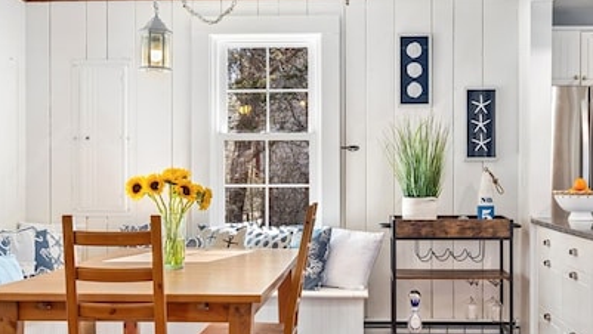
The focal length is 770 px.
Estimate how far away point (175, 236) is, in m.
3.535
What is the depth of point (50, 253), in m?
4.961
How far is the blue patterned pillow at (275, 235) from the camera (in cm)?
518.0
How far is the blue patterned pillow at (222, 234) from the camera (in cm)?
519.1
